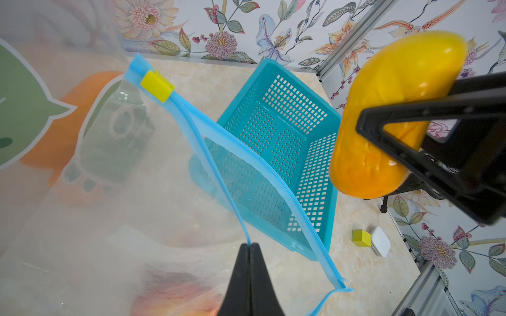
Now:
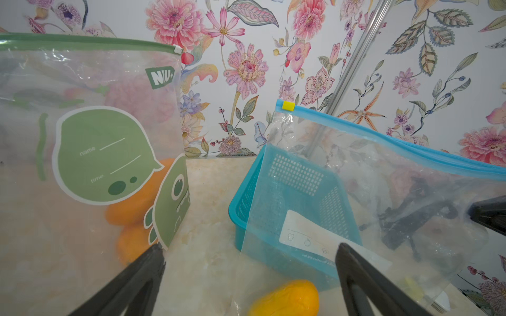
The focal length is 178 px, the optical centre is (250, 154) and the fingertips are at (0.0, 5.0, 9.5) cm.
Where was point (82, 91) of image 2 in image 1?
out of view
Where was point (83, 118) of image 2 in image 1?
out of view
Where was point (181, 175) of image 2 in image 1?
[126, 106]
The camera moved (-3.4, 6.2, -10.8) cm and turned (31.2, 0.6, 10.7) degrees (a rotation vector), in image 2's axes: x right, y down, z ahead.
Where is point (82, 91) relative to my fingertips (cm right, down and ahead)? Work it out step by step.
In image 1: out of view, so can't triangulate
Depth ≈ 16.7 cm
Right of the camera ≈ -15.9 cm
Down from the camera ≈ -5.5 cm
From the fingertips = (right, down, depth) − fingertips = (-15.9, -5.5, 16.7) − (0.0, 5.0, 9.5) = (-15.9, -10.5, 7.2) cm
Would the fingertips close on that exact spot? no
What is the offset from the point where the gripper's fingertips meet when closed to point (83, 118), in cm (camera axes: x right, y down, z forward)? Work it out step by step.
In image 1: out of view, so can't triangulate
Depth ≈ 16.4 cm
Right of the camera ≈ -15.4 cm
Down from the camera ≈ -3.0 cm
From the fingertips = (right, down, depth) − fingertips = (-15.4, -3.0, 16.4) − (0.0, 5.0, 9.5) = (-15.4, -8.0, 6.9) cm
Would the fingertips close on that exact spot? no
